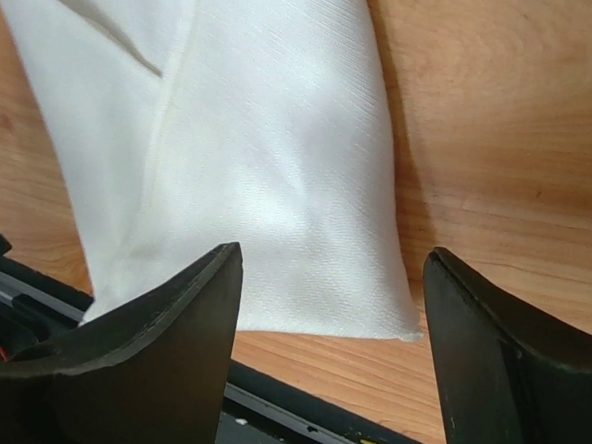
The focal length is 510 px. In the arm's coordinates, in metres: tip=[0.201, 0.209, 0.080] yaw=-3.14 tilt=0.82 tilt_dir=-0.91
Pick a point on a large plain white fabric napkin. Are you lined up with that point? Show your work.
Large plain white fabric napkin: at (188, 17)
Spot straight below the gripper: (415, 209)
Gap right in the image ~ -0.112 m
Gap up in the image ~ 0.075 m
Image right, in the arm's axes = (cos(yaw), sin(yaw)) = (cos(-3.14), sin(-3.14)) = (-1.000, -0.002)
Image up, in the arm's axes = (-sin(yaw), cos(yaw)) = (0.002, -1.000)
Move = gap right * image right + gap up * image up = -0.112 * (-1.000, -0.002) + 0.075 * (0.002, -1.000) = (0.112, -0.075) m
Target = tip + move = (0.201, 0.209) + (0.112, -0.075) = (0.313, 0.134) m
Distance to move = sqrt(0.112**2 + (-0.075)**2) = 0.135 m
Lined up (within 0.02 m)? 0.135 >= 0.02, so no
